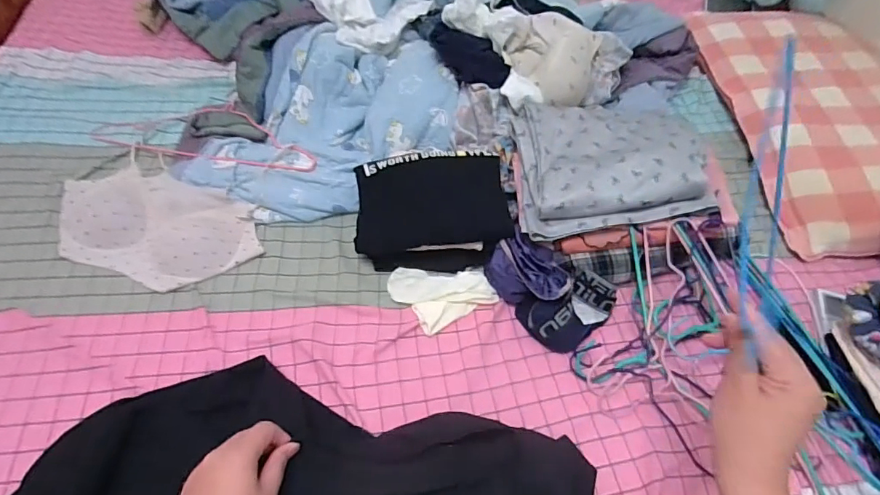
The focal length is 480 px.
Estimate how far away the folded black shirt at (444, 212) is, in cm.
75.2
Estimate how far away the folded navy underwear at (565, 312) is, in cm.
69.7
